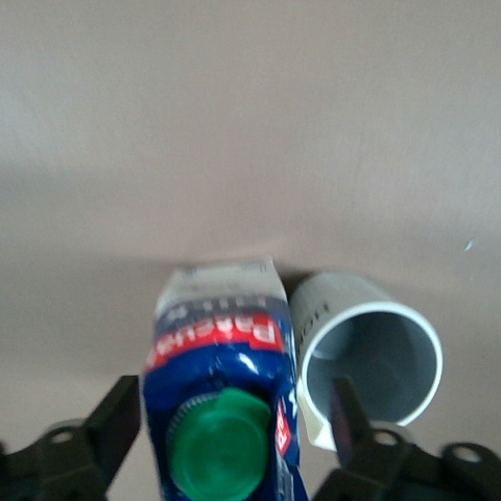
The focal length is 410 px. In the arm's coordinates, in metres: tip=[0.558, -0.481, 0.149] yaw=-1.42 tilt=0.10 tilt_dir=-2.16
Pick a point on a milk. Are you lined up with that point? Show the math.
Milk: at (221, 366)
Going straight down, the gripper lands at: (234, 407)
Error right in the picture ≈ -0.004 m
Error up in the picture ≈ 0.023 m
Picture right, in the arm's axes = (cos(yaw), sin(yaw)) = (cos(-1.42), sin(-1.42)) = (0.150, -0.989)
Picture up, in the arm's axes = (-sin(yaw), cos(yaw)) = (0.989, 0.150)
Move = error right × picture right + error up × picture up = -0.004 × (0.150, -0.989) + 0.023 × (0.989, 0.150) = (0.022, 0.007) m
Goal = tip + move = (0.558, -0.481) + (0.022, 0.007) = (0.580, -0.474) m
Distance to move = √(0.022² + 0.007²) = 0.023 m
Lined up (within 0.02 m)? 0.023 ≥ 0.02, so no
